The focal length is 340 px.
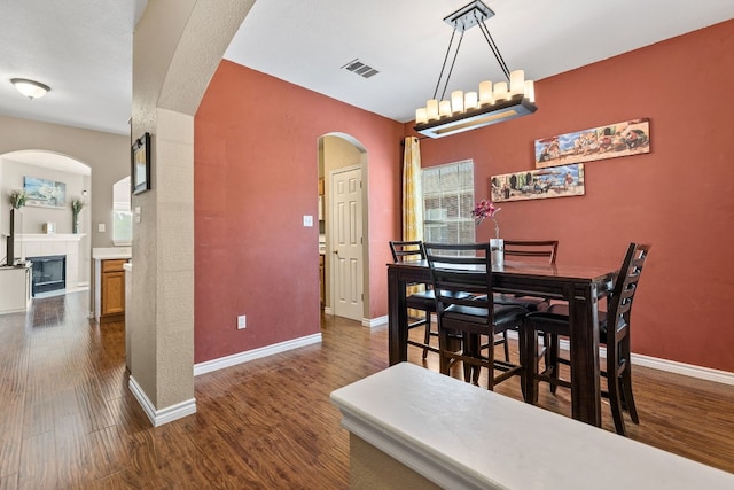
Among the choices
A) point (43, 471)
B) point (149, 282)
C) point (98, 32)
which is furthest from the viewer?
point (98, 32)

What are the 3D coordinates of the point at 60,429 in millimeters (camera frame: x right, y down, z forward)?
(-1829, 1101, 2045)

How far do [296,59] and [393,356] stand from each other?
2.74 metres

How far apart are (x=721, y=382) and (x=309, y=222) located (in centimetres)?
376

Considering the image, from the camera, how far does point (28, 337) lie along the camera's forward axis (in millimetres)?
3891

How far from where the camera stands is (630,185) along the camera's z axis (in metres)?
3.04

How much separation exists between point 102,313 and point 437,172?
4836 millimetres

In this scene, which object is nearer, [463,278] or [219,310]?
[463,278]

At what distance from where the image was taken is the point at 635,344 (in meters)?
3.04

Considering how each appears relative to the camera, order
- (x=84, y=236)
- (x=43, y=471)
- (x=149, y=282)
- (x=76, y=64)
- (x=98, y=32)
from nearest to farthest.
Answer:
(x=43, y=471) → (x=149, y=282) → (x=98, y=32) → (x=76, y=64) → (x=84, y=236)

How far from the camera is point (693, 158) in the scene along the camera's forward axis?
9.02 feet

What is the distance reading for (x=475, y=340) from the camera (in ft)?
8.29

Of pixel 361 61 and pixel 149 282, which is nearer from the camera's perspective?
pixel 149 282

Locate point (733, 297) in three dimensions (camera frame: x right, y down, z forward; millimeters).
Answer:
(2771, 399, 2594)

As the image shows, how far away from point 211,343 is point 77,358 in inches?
56.2

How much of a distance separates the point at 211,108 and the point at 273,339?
7.27 ft

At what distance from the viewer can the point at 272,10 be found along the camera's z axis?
245 cm

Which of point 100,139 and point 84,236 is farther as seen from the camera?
point 84,236

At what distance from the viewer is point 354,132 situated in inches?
168

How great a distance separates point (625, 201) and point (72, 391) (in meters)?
4.76

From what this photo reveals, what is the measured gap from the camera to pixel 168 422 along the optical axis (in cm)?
211

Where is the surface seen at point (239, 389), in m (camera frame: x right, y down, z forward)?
(-0.96, 1.09, 2.59)

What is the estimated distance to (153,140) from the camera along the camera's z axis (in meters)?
2.20
